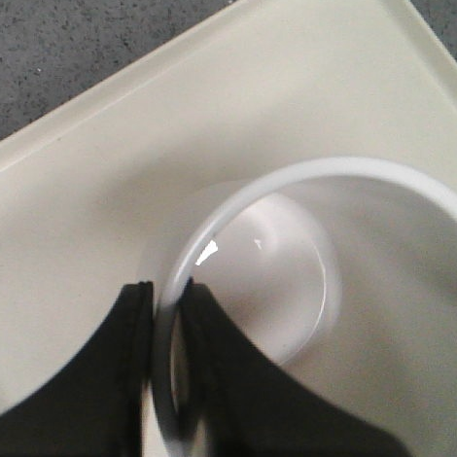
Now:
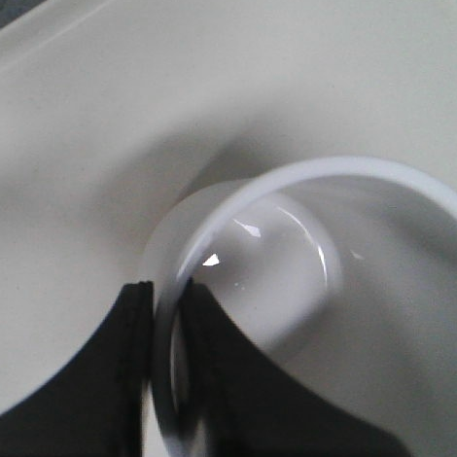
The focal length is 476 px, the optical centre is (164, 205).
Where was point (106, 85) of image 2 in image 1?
[154, 137]
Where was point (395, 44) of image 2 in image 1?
[381, 109]
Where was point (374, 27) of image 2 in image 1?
[365, 96]
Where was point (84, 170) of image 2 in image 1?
[135, 202]
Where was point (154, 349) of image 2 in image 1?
on the gripper
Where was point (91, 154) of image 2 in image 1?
[141, 190]
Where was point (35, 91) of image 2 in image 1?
[99, 141]
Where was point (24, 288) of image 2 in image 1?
[85, 295]
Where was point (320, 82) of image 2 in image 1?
[322, 137]
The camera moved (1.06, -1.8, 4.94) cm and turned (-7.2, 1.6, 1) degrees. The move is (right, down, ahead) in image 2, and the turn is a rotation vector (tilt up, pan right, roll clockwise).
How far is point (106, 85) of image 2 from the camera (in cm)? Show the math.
Match in image 1: (154, 137)
Lens distortion: small
Without the rotation = (154, 137) rotated by (7.2, -1.6, -1) degrees = (138, 75)
Disparity in x = 138 - 106 = 32 px
Pixels from centre = 138 - 164 = -26 px
Depth = (focal length · move right - pixels from centre · move ahead) / disparity = (476 · 1.06 - (-26) · 4.94) / 32 = (504.56 - (-128.44)) / 32 = 633 / 32 = 19.8 cm
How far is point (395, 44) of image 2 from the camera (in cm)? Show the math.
Match in image 1: (381, 109)
Lens distortion: small
Without the rotation = (381, 109) rotated by (7.2, -1.6, -1) degrees = (370, 43)
Disparity in x = 370 - 395 = -25 px
Pixels from centre = 370 - 164 = 206 px
Depth = (focal length · move right - pixels from centre · move ahead) / disparity = (476 · 1.06 - 206 · 4.94) / (-25) = (504.56 - 1017.64) / (-25) = -513.08 / (-25) = 20.5 cm
